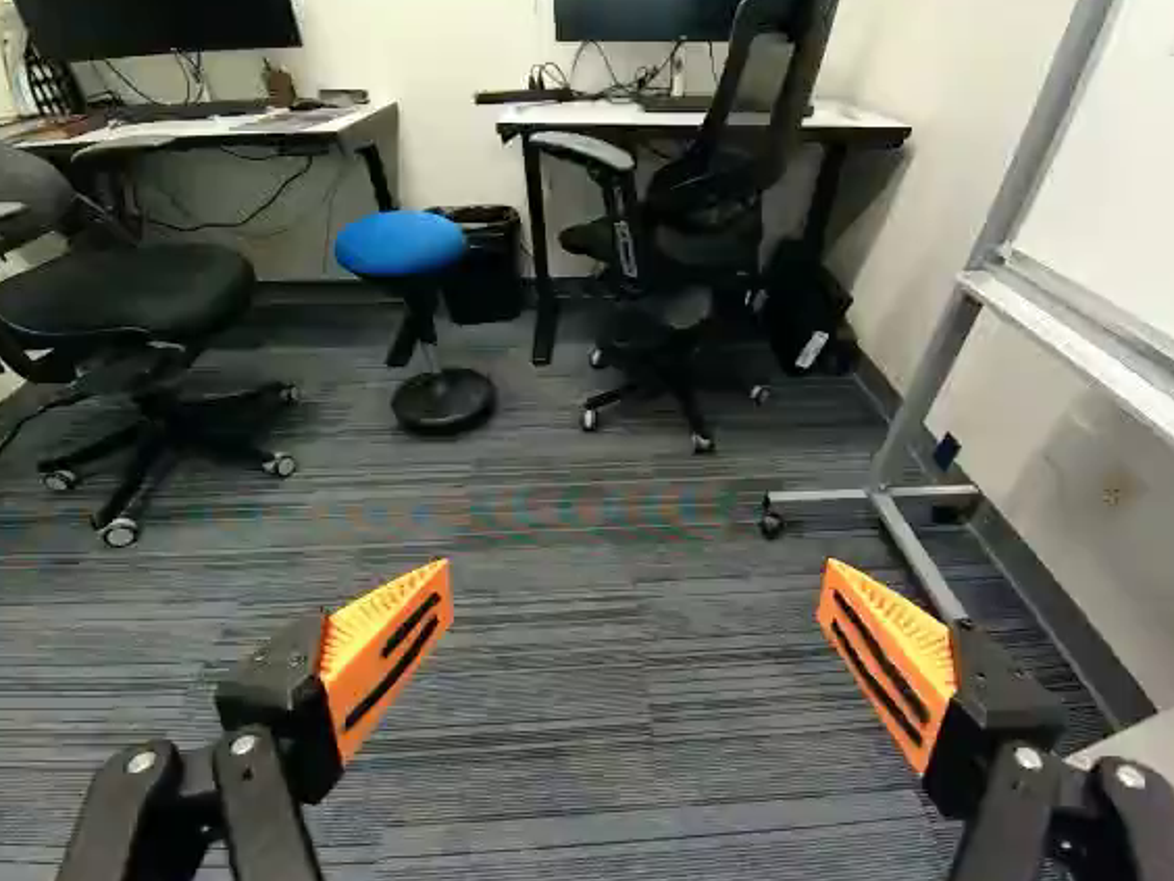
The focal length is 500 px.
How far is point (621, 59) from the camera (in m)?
1.67
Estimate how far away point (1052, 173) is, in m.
0.72
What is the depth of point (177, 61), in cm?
159.6
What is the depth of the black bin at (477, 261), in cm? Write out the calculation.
True span: about 44.5 cm
Edges: (475, 208), (481, 324)
Span in the image = sqrt((481 - 475)^2 + (324 - 208)^2) = 116 px
Depth = focal length * true span / span in the image = 500 * 44.5 / 116 = 191.8 cm
